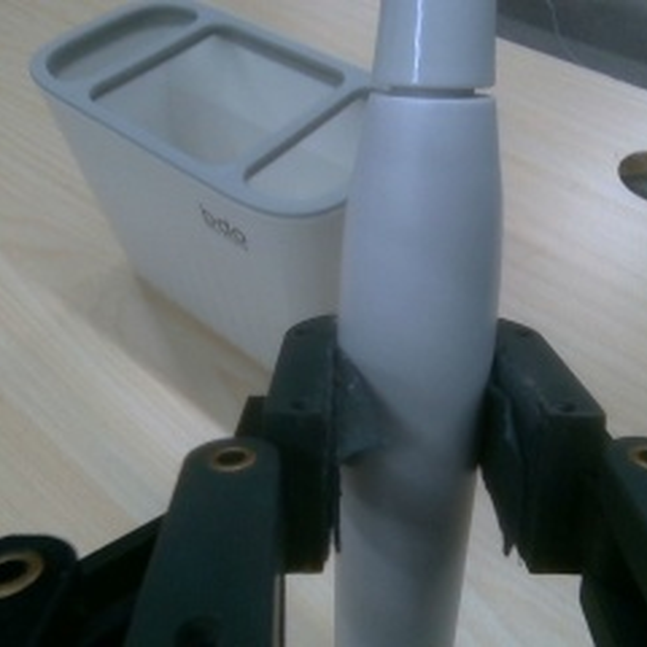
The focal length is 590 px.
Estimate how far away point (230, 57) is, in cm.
24.0
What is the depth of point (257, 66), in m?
0.238
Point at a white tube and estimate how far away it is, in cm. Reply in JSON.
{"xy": [421, 211], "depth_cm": 8.0}
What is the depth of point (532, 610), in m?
0.215
